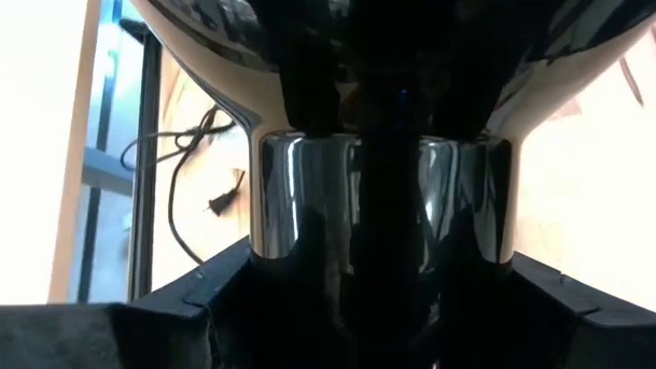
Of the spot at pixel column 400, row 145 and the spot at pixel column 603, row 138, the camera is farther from the spot at pixel column 603, row 138.
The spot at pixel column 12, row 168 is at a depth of 550 millimetres.
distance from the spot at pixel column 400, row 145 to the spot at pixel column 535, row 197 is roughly 335 millimetres
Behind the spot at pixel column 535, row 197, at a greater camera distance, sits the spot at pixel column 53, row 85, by 243 millimetres.
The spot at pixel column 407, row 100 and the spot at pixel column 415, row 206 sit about 20 millimetres from each other.
